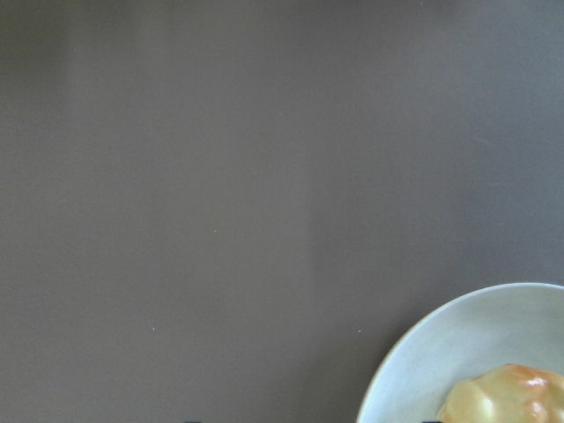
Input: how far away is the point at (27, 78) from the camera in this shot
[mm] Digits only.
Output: 253
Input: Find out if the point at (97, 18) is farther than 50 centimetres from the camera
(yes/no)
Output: No
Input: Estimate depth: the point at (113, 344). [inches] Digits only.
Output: 9.2
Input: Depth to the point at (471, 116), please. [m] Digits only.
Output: 0.268
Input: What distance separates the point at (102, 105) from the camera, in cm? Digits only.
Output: 25.3
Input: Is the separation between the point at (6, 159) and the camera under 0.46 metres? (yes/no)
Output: Yes
